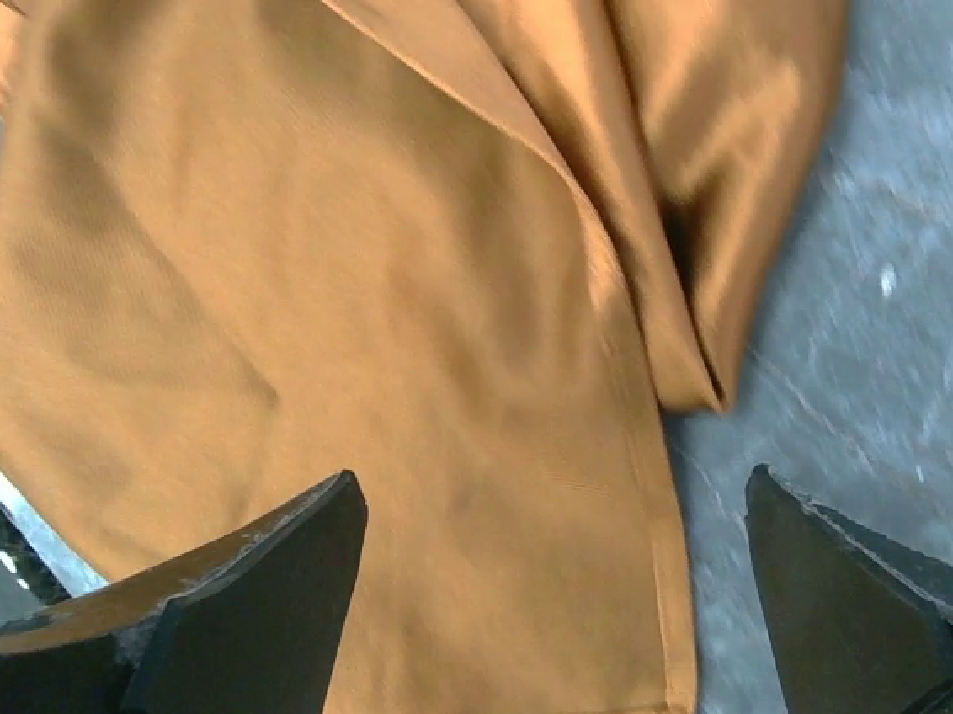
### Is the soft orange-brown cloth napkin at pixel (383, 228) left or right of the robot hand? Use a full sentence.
The lateral correction needed for the soft orange-brown cloth napkin is to the left.

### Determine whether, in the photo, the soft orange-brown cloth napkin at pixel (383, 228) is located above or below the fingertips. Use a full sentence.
In the photo, the soft orange-brown cloth napkin at pixel (383, 228) is above the fingertips.

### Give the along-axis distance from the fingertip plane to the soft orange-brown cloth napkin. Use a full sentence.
The approach-axis offset between the TCP and the soft orange-brown cloth napkin is 5.9 cm.

